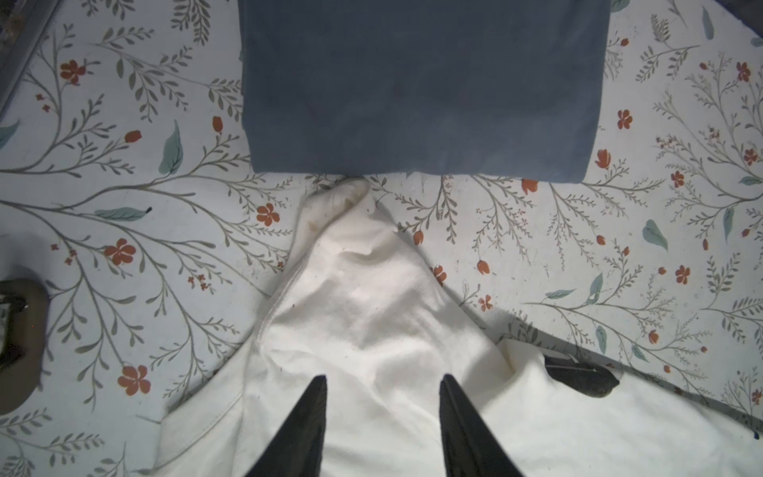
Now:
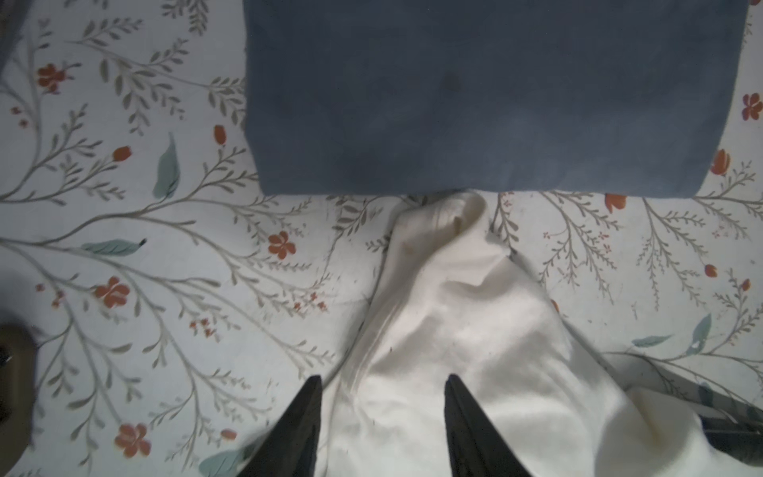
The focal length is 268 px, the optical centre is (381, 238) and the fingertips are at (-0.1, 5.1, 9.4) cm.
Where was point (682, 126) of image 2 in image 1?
[565, 128]
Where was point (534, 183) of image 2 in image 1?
[462, 168]
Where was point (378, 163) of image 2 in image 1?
[344, 148]
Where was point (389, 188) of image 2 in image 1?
[353, 169]
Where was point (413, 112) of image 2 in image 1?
[370, 111]
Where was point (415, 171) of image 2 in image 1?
[373, 156]
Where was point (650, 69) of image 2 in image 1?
[541, 86]
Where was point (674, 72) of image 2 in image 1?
[558, 89]
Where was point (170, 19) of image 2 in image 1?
[177, 31]
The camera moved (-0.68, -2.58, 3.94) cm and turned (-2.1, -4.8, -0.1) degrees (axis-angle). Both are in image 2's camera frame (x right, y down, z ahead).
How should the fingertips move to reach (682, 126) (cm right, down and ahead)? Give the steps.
Same point in image 1: (565, 128)
Lens distortion: small
Without the rotation = (565, 128) rotated by (2.1, 4.8, 0.1) degrees = (604, 109)
Shift in x = 604 − 682 = -78 px
Pixels from centre = 604 − 381 = 223 px
Depth = (focal length × move right − pixels from centre × move ahead) / shift = (268 × (-0.68) − 223 × 3.94) / (-78) = (-182.24 − 878.62) / (-78) = -1060.86 / (-78) = 13.6 cm
Right of the camera ≈ 15.3 cm
Down from the camera ≈ -5.4 cm
From the fingertips = (right, down, depth) − fingertips = (15.3, -5.4, 13.6) − (-0.1, 5.1, 9.4) = (15.4, -10.5, 4.2) cm
Would the fingertips close on that exact spot? no
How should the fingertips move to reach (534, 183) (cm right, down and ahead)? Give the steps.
Same point in image 1: (462, 168)
Lens distortion: small
Without the rotation = (462, 168) rotated by (2.1, 4.8, 0.1) degrees = (488, 155)
Shift in x = 488 − 534 = -46 px
Pixels from centre = 488 − 381 = 107 px
Depth = (focal length × move right − pixels from centre × move ahead) / shift = (268 × (-0.68) − 107 × 3.94) / (-46) = (-182.24 − 421.58) / (-46) = -603.82 / (-46) = 13.1 cm
Right of the camera ≈ 7.5 cm
Down from the camera ≈ -2.5 cm
From the fingertips = (right, down, depth) − fingertips = (7.5, -2.5, 13.1) − (-0.1, 5.1, 9.4) = (7.6, -7.6, 3.7) cm
Would the fingertips close on that exact spot? no
